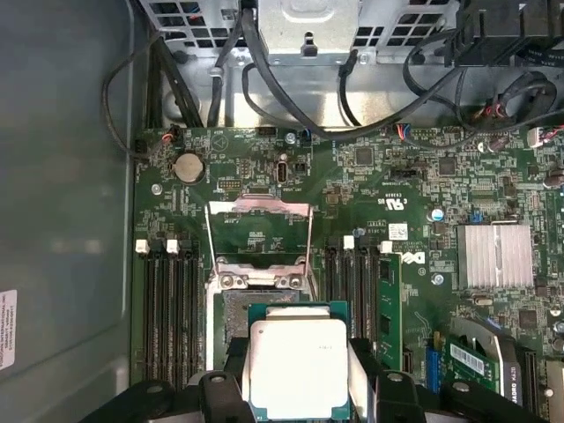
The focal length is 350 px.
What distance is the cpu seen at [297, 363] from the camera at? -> Around 15.1 centimeters.
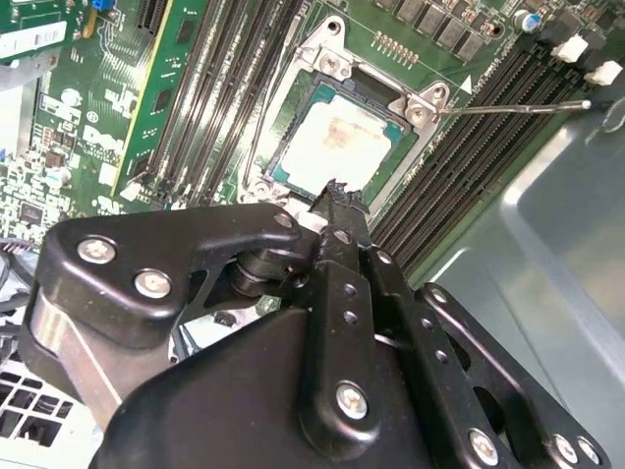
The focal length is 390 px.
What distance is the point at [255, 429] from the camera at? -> Around 5.7 centimeters.
